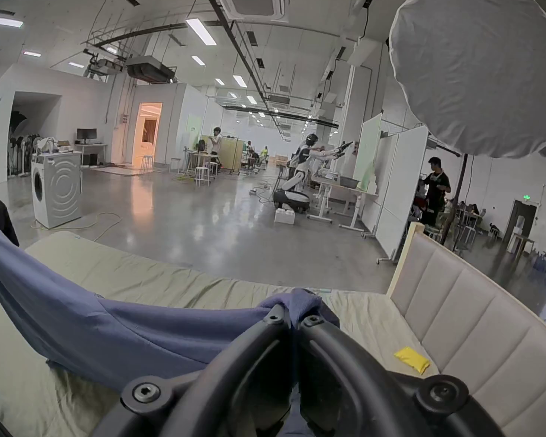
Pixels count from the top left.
Along the camera's viewing axis, the spot at column 271, row 123 is 6.53 m out.
The spot at column 264, row 137 appears at a camera distance of 6.59 m.
Measured in 3D, the distance from the spot at column 230, row 255 to the spot at column 265, row 71 is 7.07 m.
